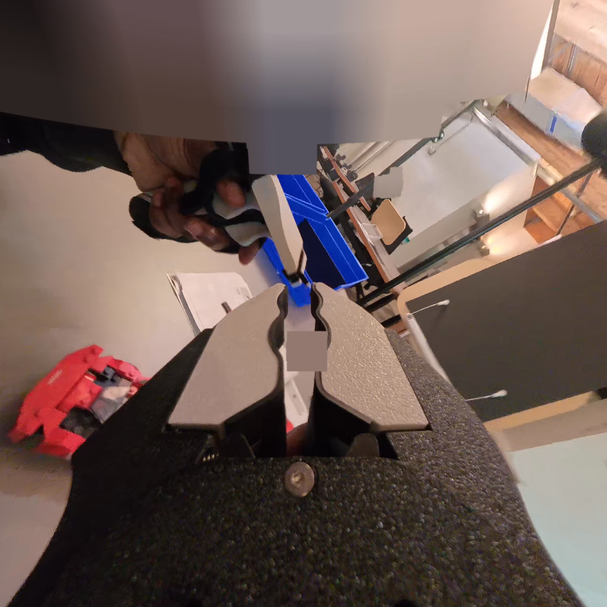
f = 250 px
Please give distance of pixel (x=587, y=456) from pixel (x=41, y=204). In centimeters, please. Tell me briefly.
The distance is about 526.7 cm.
Guess how far pixel (x=587, y=456) is from the lens. In centimeters, please. Tell me briefly.
Somewhere near 322.1 cm.
Of the two, pixel (x=583, y=93) and pixel (x=464, y=308), which is closest to the camera? Tell me briefly.
Pixel (x=464, y=308) is in front.
Give the depth of pixel (x=58, y=155) relative to the camera. In centimeters, please. Tell me briefly.
It's 18.5 cm away.
Between pixel (x=53, y=189) and pixel (x=421, y=187), what's closest to the camera? Tell me briefly.
I'd say pixel (x=53, y=189).
Tell me the distance from the viewpoint to pixel (x=41, y=204). In centimeters, please. Tell me briefly.
I'd estimate 24.5 cm.
